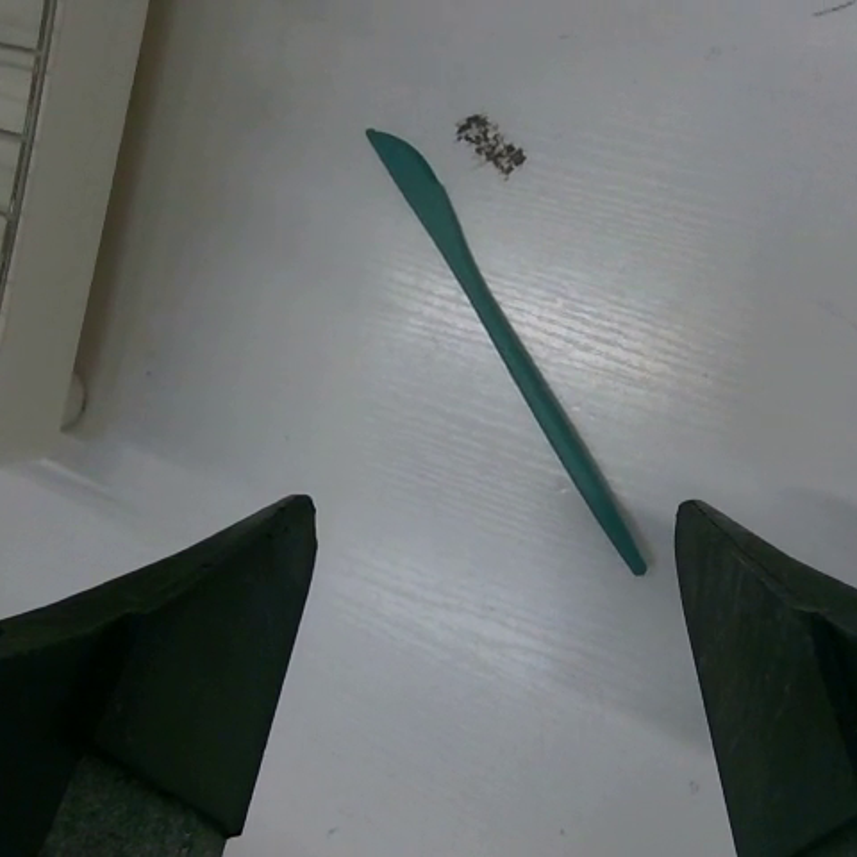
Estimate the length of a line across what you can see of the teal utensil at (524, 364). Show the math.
Real size ≈ 18.0 cm
Edges: (388, 135), (645, 565)
Size in the image = √((645 − 388)² + (565 − 135)²) = 501 px
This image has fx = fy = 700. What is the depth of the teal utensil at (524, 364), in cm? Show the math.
Distance = focal length × real size / size in the image = 700 × 18.0 / 501 = 25.1 cm
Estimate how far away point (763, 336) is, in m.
0.22
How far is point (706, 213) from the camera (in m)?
0.22
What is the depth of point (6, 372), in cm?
27.3
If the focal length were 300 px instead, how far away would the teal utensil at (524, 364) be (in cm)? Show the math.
Distance = focal length × real size / size in the image = 300 × 18.0 / 501 = 10.8 cm
